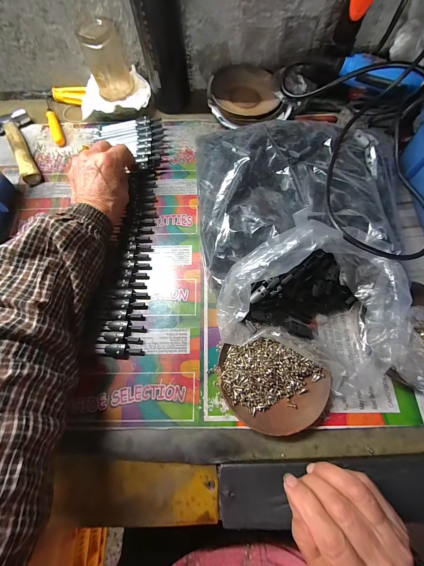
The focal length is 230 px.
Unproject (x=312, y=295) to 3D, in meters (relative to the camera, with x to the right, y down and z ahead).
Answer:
(0.118, 0.015, 0.271)

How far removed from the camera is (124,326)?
27.2 cm

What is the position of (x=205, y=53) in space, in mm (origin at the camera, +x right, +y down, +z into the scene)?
(-11, -382, 383)

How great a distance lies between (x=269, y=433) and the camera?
8.91 inches

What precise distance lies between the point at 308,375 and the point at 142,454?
0.189m

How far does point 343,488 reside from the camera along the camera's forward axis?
18.2cm

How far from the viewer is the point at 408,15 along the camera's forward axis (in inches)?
13.42

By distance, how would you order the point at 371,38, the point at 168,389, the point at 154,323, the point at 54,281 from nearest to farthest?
1. the point at 54,281
2. the point at 168,389
3. the point at 154,323
4. the point at 371,38

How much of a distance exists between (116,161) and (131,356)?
9.20 inches

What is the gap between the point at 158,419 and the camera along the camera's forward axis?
0.803ft

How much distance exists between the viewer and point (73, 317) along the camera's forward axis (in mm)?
242

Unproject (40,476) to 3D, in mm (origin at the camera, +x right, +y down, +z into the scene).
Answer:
(-119, 134, 159)

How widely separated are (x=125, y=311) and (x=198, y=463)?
0.590ft

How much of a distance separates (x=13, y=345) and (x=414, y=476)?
375 millimetres

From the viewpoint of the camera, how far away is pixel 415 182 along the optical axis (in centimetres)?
32.4

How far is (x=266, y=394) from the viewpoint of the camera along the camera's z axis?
0.241m

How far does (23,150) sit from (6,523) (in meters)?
0.455

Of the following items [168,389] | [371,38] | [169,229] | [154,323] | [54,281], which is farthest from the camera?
[371,38]

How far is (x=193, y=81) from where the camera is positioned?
0.416 meters

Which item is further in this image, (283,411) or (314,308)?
(314,308)

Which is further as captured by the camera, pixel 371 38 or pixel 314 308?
pixel 371 38

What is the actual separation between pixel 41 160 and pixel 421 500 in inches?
25.08
